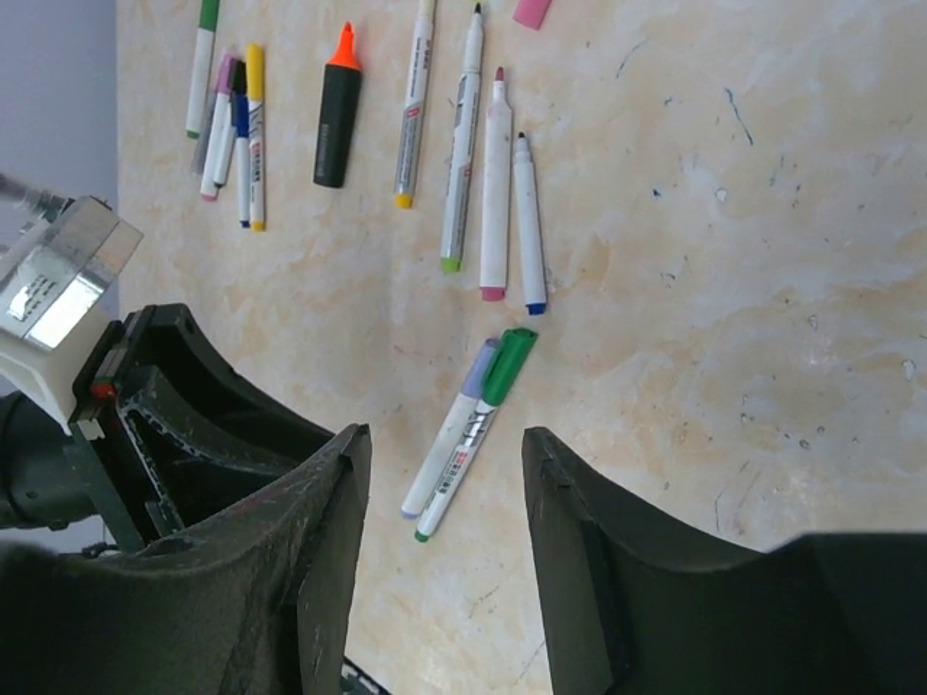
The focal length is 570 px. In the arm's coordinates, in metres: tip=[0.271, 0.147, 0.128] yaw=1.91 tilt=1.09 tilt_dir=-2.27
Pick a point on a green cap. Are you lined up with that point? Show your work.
Green cap: at (516, 340)
Spot straight below the gripper: (649, 401)
Gap right in the image ≈ -0.061 m
Gap up in the image ≈ 0.026 m
Image right, in the arm's axes = (cos(yaw), sin(yaw)) = (cos(1.91), sin(1.91)) = (-0.333, 0.943)
Image up, in the arm's axes = (-sin(yaw), cos(yaw)) = (-0.943, -0.333)
Move = gap right × image right + gap up × image up = -0.061 × (-0.333, 0.943) + 0.026 × (-0.943, -0.333) = (-0.004, -0.066) m
Goal = tip + move = (0.271, 0.147) + (-0.004, -0.066) = (0.267, 0.081) m
Distance to move = √((-0.004)² + (-0.066)²) = 0.066 m
Lined up (within 0.02 m)? 0.066 ≥ 0.02, so no
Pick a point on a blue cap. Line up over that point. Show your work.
Blue cap: at (471, 390)
Spot straight below the gripper: (649, 401)
Gap right in the image ≈ -0.091 m
Gap up in the image ≈ 0.000 m
Image right, in the arm's axes = (cos(yaw), sin(yaw)) = (cos(1.91), sin(1.91)) = (-0.333, 0.943)
Image up, in the arm's axes = (-sin(yaw), cos(yaw)) = (-0.943, -0.333)
Move = gap right × image right + gap up × image up = -0.091 × (-0.333, 0.943) + 0.000 × (-0.943, -0.333) = (0.030, -0.086) m
Goal = tip + move = (0.271, 0.147) + (0.030, -0.086) = (0.301, 0.061) m
Distance to move = √(0.030² + (-0.086)²) = 0.091 m
Already lined up (within 0.02 m)? 0.091 ≥ 0.02, so no
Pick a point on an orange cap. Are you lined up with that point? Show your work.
Orange cap: at (342, 58)
Spot straight below the gripper: (649, 401)
Gap right in the image ≈ -0.188 m
Gap up in the image ≈ 0.200 m
Image right, in the arm's axes = (cos(yaw), sin(yaw)) = (cos(1.91), sin(1.91)) = (-0.333, 0.943)
Image up, in the arm's axes = (-sin(yaw), cos(yaw)) = (-0.943, -0.333)
Move = gap right × image right + gap up × image up = -0.188 × (-0.333, 0.943) + 0.200 × (-0.943, -0.333) = (-0.126, -0.244) m
Goal = tip + move = (0.271, 0.147) + (-0.126, -0.244) = (0.145, -0.097) m
Distance to move = √((-0.126)² + (-0.244)²) = 0.275 m
Lined up (within 0.02 m)? 0.275 ≥ 0.02, so no
